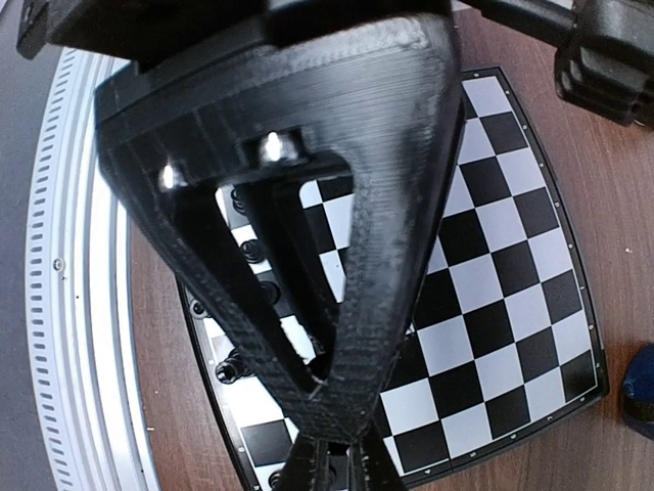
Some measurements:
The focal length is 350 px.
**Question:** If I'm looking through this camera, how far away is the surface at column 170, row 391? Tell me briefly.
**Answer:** Estimated at 8.7 in.

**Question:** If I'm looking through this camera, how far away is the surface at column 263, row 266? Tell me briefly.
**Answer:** Estimated at 8.5 in.

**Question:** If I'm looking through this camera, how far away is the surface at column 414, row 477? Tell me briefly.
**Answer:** Estimated at 7.6 in.

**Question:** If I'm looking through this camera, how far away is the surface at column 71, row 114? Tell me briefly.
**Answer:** Estimated at 10.1 in.

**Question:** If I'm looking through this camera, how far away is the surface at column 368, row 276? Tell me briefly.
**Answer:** Estimated at 2.0 in.

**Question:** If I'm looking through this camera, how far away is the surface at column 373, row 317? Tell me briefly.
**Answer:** Estimated at 2.2 in.

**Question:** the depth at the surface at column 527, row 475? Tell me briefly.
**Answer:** Maybe 7.9 in.

